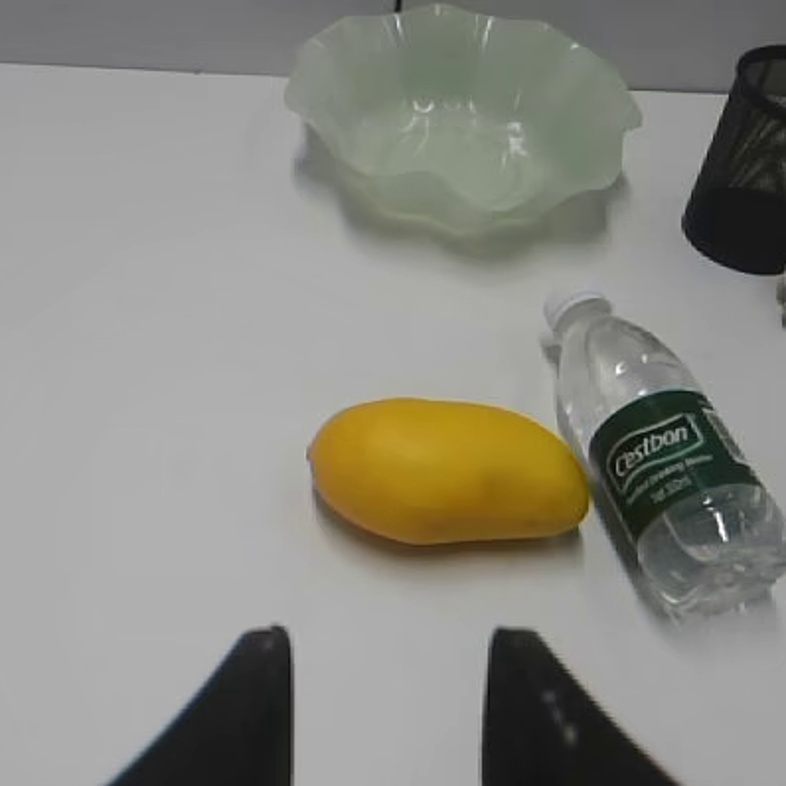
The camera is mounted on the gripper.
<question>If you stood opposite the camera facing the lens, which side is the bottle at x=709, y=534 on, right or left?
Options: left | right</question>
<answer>left</answer>
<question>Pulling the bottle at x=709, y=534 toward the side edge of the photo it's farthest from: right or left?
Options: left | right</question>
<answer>left</answer>
